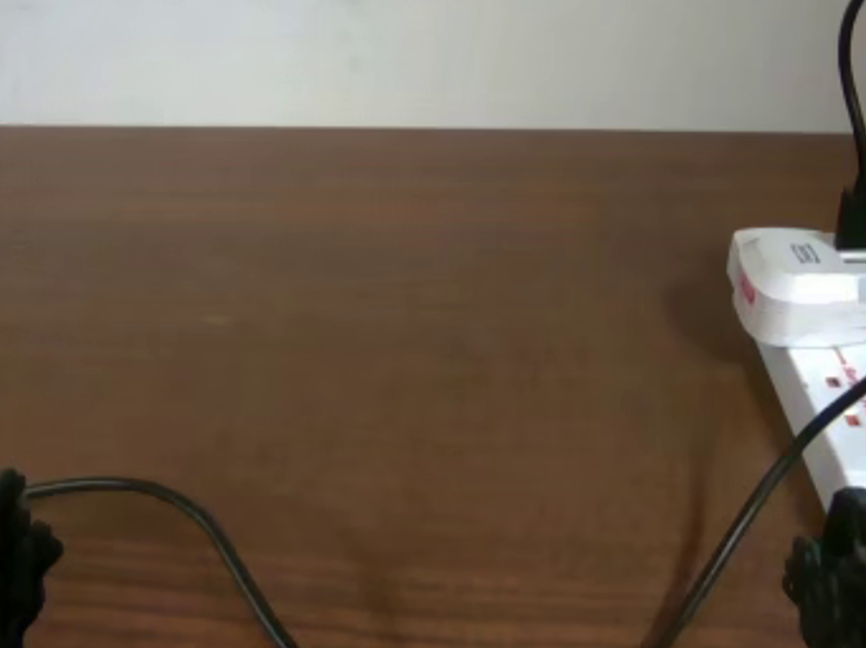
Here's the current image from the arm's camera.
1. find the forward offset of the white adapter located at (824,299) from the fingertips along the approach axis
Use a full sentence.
The remaining forward travel before the fingers are even with the white adapter located at (824,299) is 225 mm.
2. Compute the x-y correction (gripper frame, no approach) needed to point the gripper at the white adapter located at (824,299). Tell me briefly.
Move the gripper 162 mm right and 100 mm down.
